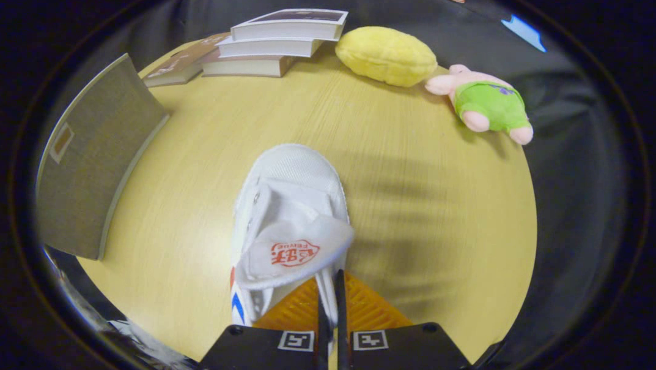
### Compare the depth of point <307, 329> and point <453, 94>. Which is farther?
point <453, 94>

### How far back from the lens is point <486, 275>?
about 18.4 cm

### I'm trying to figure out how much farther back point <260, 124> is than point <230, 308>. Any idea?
about 8.6 cm

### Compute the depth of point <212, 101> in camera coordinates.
about 23.5 cm

